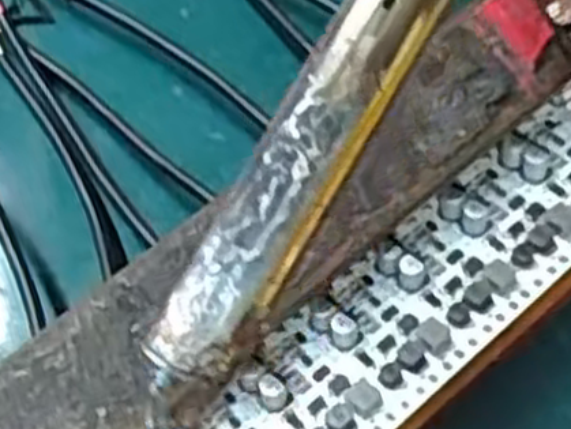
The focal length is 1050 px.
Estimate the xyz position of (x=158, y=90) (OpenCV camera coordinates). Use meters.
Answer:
(-0.039, -0.038, 0.325)

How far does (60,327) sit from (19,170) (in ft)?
0.300

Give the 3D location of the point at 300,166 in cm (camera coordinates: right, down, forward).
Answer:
(0.2, -0.8, 18.5)

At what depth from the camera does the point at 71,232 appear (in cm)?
29.6

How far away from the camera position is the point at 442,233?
275 mm

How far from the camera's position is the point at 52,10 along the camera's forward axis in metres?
0.338

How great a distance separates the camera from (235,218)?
0.611 feet

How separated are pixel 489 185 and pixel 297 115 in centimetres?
11.2

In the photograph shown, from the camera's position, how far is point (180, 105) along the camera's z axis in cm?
32.3

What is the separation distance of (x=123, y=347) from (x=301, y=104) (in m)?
0.076

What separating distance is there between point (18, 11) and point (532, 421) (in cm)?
20.1

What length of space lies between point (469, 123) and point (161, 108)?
0.327ft

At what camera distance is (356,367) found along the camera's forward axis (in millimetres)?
250

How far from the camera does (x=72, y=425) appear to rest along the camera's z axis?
0.220 meters

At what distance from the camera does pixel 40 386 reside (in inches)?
8.73

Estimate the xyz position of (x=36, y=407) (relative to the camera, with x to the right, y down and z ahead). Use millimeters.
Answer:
(-54, 41, 220)

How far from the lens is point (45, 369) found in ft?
0.734
